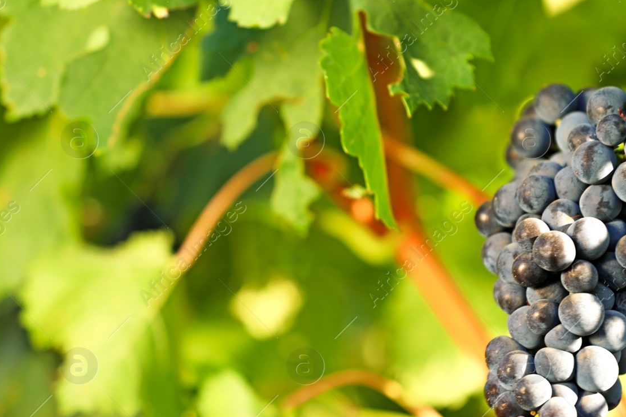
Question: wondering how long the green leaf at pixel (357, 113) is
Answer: about 91mm

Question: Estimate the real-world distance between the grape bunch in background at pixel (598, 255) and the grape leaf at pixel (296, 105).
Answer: about 212mm

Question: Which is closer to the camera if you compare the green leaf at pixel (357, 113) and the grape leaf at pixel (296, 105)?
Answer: the green leaf

